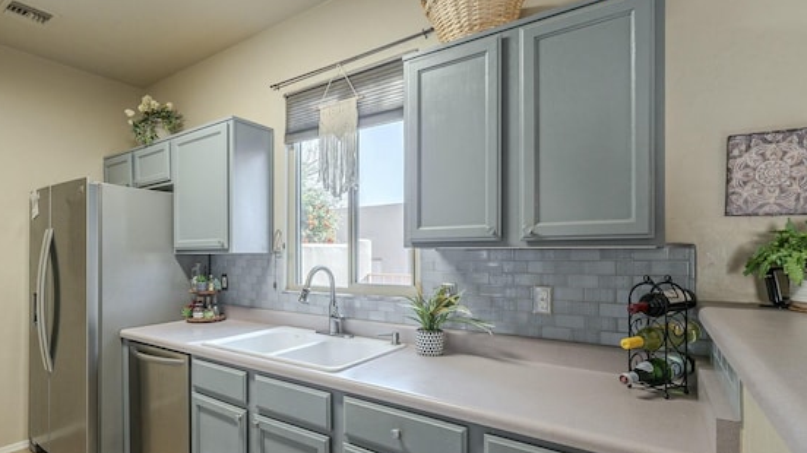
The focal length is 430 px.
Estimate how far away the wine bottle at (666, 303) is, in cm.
129.5
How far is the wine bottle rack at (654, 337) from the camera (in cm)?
137.2
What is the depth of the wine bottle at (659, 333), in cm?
134.3
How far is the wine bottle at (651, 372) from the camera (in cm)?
129.9
